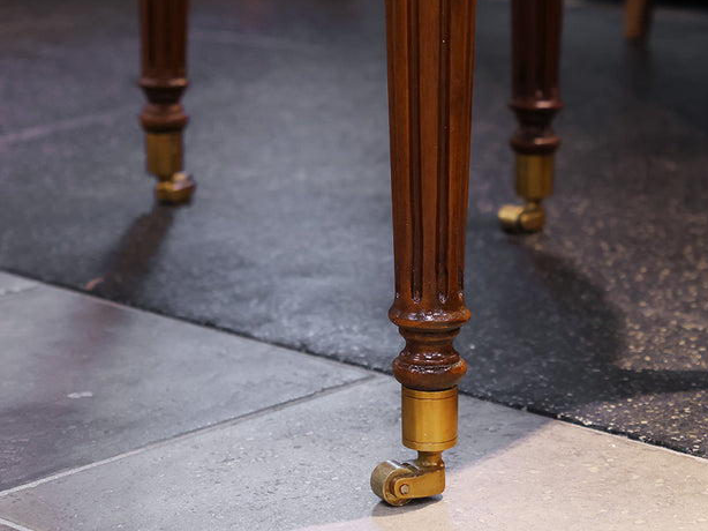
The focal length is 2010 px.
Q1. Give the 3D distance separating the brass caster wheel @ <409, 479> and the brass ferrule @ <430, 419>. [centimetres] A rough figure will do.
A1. About 3 cm

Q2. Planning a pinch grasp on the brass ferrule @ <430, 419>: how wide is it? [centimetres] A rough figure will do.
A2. About 3 cm

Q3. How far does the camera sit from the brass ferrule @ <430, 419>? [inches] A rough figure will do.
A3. About 40 in

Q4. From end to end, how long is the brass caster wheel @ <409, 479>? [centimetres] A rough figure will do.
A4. About 4 cm

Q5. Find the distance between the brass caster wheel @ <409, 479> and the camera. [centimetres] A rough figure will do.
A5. About 101 cm

